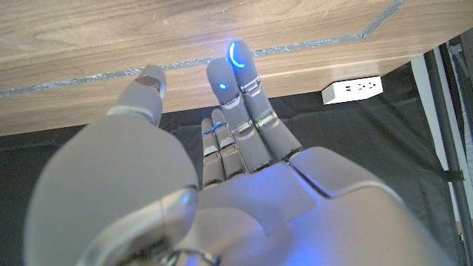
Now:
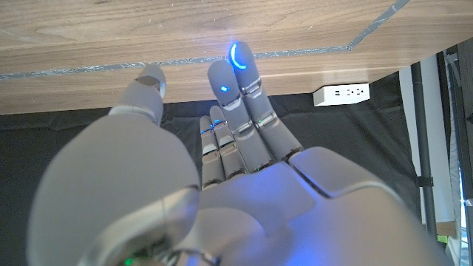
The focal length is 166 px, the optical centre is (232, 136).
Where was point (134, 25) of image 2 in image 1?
[137, 23]
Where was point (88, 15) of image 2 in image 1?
[89, 14]
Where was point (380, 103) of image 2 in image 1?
[394, 95]
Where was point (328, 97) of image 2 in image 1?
[339, 93]
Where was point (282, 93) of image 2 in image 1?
[290, 93]
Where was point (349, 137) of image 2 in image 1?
[363, 134]
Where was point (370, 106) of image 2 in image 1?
[383, 99]
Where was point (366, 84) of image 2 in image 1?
[378, 77]
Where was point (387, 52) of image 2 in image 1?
[404, 39]
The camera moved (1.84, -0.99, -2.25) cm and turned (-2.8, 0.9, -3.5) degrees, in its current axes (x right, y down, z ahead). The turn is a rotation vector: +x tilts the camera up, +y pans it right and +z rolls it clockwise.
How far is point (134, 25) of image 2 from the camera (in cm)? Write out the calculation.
Match in image 1: (137, 23)
Lens distortion: small, but non-square pixels can throw off triangulation
Depth ≈ 21.5 cm
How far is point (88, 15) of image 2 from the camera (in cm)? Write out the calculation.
Match in image 1: (89, 14)
Lens distortion: small, but non-square pixels can throw off triangulation
Depth ≈ 19.4 cm
